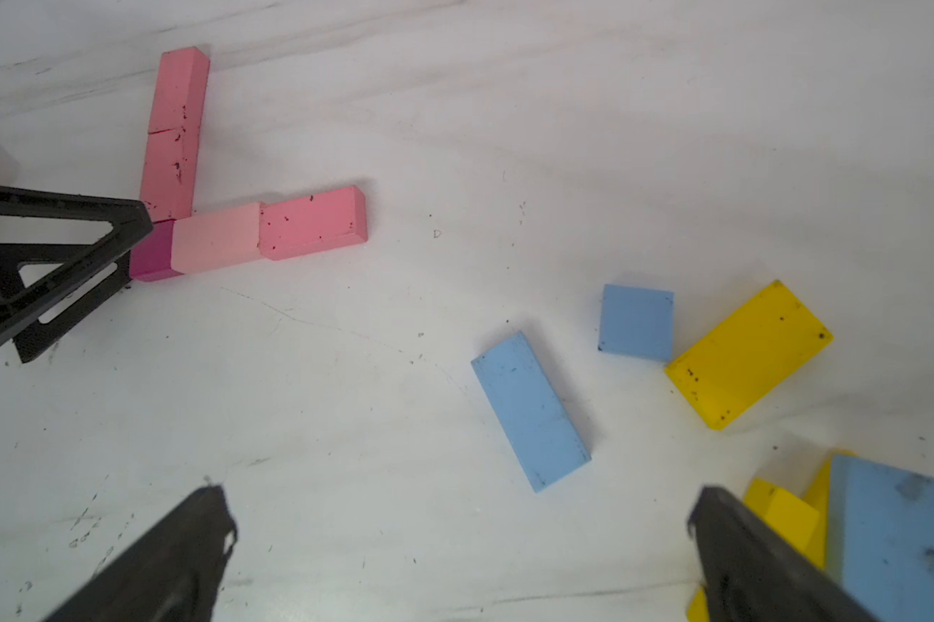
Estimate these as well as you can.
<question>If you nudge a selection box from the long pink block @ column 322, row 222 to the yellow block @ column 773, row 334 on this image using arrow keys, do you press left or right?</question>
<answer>right</answer>
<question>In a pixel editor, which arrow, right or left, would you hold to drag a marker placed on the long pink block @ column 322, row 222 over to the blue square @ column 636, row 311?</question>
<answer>right</answer>
